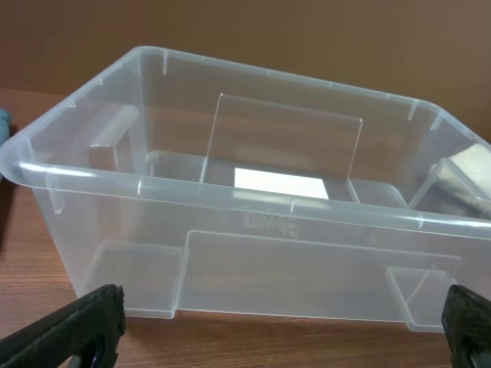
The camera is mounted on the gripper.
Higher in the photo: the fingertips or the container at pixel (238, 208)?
the container at pixel (238, 208)
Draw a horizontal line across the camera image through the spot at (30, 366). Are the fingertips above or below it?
above
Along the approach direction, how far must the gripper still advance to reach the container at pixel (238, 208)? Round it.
0.08 m
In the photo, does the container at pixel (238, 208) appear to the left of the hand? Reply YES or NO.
YES
